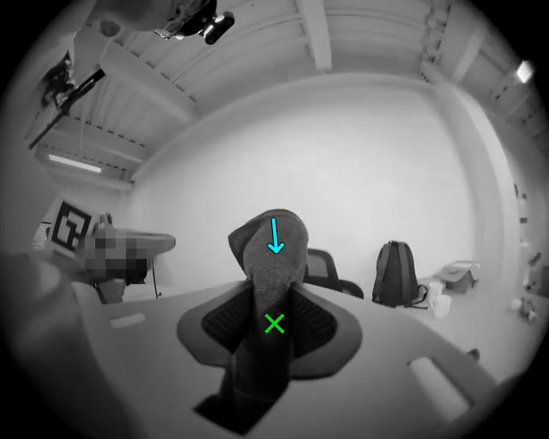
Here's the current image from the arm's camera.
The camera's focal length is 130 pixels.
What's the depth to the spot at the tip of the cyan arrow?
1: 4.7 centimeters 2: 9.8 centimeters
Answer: 2
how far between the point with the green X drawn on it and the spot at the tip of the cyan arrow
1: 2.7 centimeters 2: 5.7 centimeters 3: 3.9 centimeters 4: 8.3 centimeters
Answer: 2
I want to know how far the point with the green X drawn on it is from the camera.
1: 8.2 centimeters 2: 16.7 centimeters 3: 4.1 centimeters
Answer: 1
